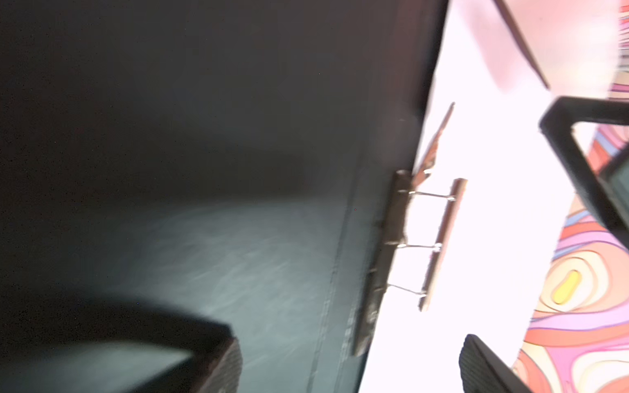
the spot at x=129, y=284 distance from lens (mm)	77
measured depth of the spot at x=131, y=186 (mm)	71
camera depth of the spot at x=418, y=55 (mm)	123
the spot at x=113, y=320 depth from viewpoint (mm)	77
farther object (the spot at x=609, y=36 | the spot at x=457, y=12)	spot at x=609, y=36
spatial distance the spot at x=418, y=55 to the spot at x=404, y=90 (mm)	17
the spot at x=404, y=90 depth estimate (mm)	123
